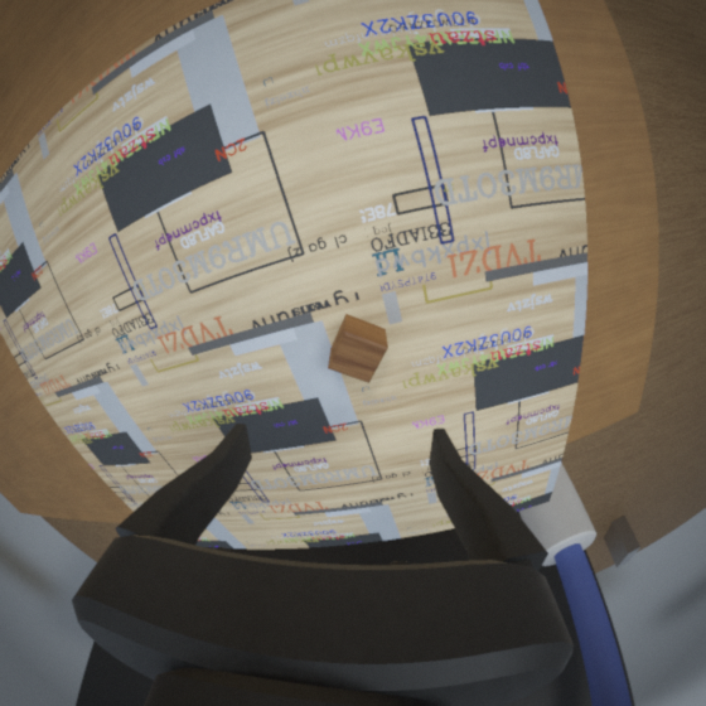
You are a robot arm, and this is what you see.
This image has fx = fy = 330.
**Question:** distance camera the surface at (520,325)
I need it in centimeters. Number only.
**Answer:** 17.7

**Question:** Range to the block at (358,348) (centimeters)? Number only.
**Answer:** 16.0

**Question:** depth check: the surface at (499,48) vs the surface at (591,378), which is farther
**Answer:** surface at (591,378)

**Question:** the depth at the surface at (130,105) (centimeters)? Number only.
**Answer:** 11.2

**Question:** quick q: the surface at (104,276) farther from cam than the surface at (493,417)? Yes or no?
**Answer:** no

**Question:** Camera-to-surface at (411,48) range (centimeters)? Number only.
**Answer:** 10.4

